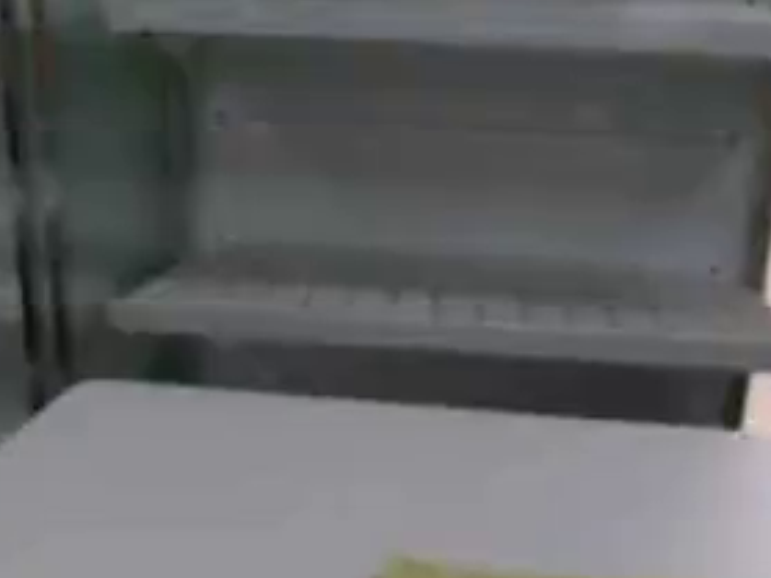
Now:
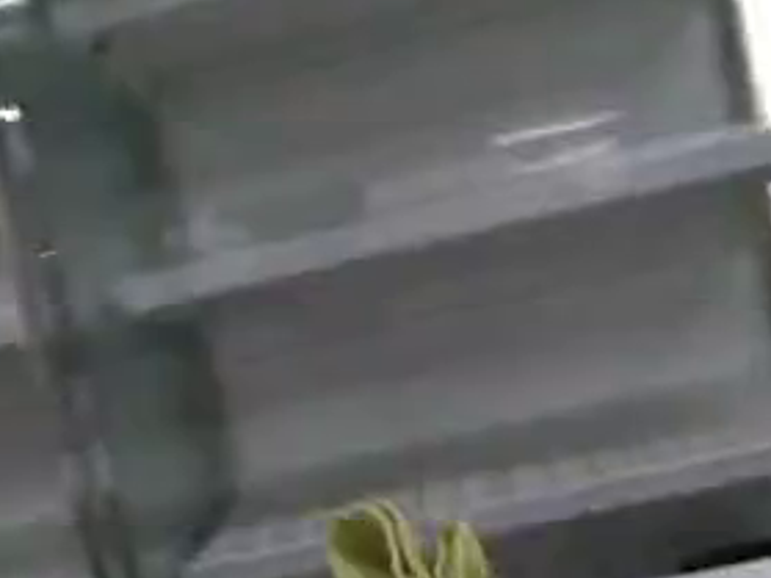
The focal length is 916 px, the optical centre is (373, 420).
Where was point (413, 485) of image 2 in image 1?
[352, 285]
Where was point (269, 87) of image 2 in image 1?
out of view
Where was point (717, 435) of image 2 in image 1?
[653, 318]
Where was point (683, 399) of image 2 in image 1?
[640, 278]
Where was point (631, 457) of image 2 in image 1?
[566, 315]
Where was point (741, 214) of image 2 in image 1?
[756, 106]
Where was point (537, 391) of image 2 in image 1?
[504, 230]
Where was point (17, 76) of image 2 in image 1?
out of view
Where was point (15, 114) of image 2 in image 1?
out of view
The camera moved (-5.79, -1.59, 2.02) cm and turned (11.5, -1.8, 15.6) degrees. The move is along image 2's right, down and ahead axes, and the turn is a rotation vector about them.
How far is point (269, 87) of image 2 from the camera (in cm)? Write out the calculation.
Same point in image 1: out of view, so can't triangulate
Estimated depth ≈ 143.6 cm
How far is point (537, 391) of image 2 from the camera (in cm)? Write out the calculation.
Same point in image 1: (504, 230)
Lens distortion: small
Corrected for the turn = (504, 230) rotated by (-11.5, 1.8, -15.6) degrees = (499, 383)
Shift in x = 499 − 537 = -38 px
Pixels from centre = 499 − 373 = 126 px
Depth = (focal length × move right − pixels from centre × move ahead) / shift = (916 × (-5.79) − 126 × 2.02) / (-38) = (-5303.64 − 254.52) / (-38) = -5558.16 / (-38) = 146.3 cm
